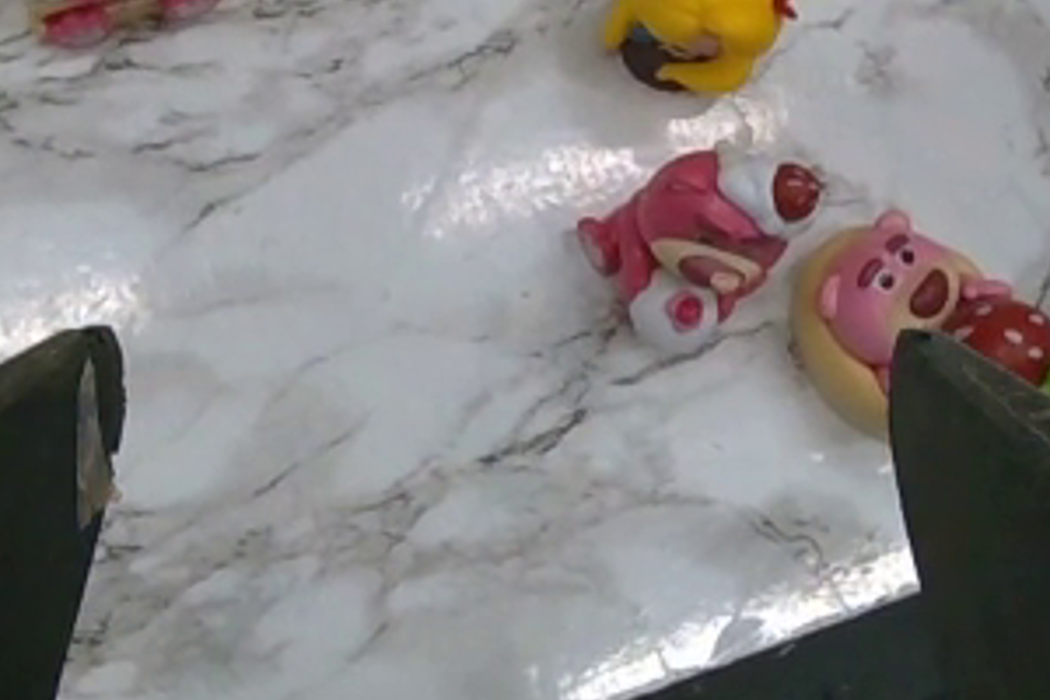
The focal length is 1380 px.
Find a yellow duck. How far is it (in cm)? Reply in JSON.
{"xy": [708, 8], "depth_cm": 33.0}
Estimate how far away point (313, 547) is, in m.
0.330
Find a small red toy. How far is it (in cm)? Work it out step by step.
Pixel: (708, 225)
Edge pixels: (667, 167), (750, 288)
Span in pixels = sqrt((750 - 667)^2 + (288 - 167)^2) = 147 px
Physical span: about 3.6 cm
Distance from the camera = focal length * physical span / span in pixels = 1380 * 3.6 / 147 = 33.8 cm
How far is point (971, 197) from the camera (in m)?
0.397
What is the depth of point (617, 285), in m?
0.363
